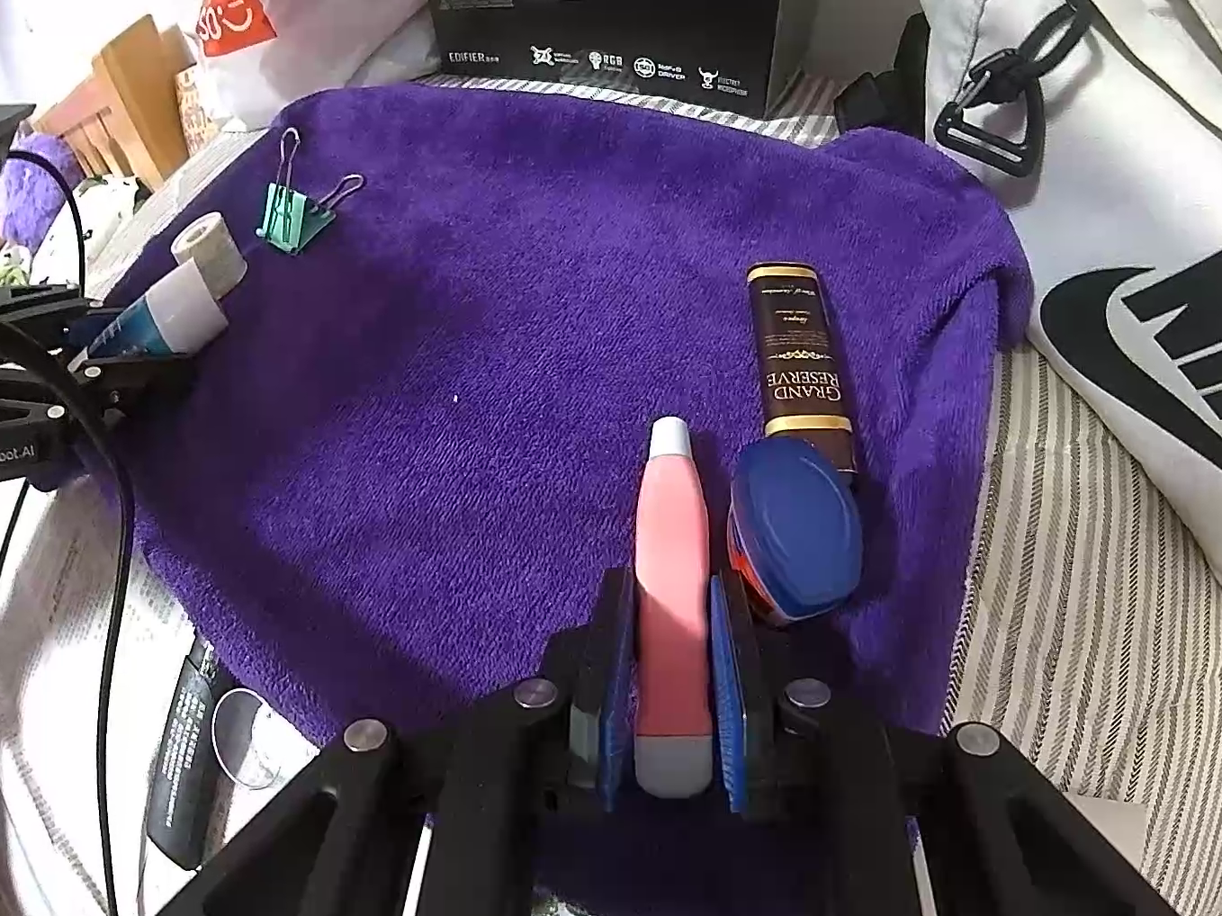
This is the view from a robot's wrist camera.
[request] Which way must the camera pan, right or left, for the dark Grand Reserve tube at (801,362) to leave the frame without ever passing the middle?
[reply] left
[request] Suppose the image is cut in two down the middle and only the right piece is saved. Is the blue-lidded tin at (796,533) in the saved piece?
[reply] yes
